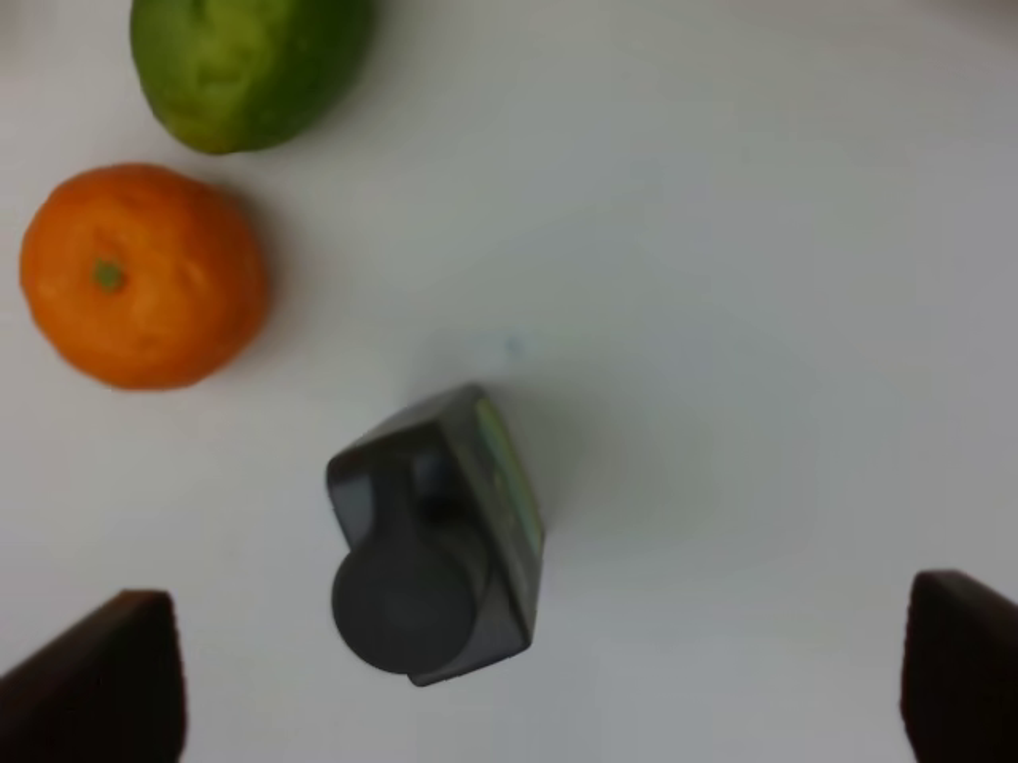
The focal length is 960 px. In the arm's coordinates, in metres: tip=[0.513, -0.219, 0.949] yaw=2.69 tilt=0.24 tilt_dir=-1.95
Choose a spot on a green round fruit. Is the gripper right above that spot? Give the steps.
Green round fruit: pixel (247, 65)
Spot straight below the gripper: (530, 384)
Gap right in the image ≈ -0.078 m
Gap up in the image ≈ 0.097 m
Image right, in the arm's axes = (cos(yaw), sin(yaw)) = (cos(2.69), sin(2.69)) = (-0.900, 0.436)
Image up, in the arm's axes = (-sin(yaw), cos(yaw)) = (-0.436, -0.900)
Move = gap right × image right + gap up × image up = -0.078 × (-0.900, 0.436) + 0.097 × (-0.436, -0.900) = (0.028, -0.121) m
Target = tip + move = (0.513, -0.219) + (0.028, -0.121) = (0.541, -0.340) m
Length of the move = √(0.028² + (-0.121)²) = 0.124 m
Lined up (within 0.02 m)? 0.124 ≥ 0.02, so no
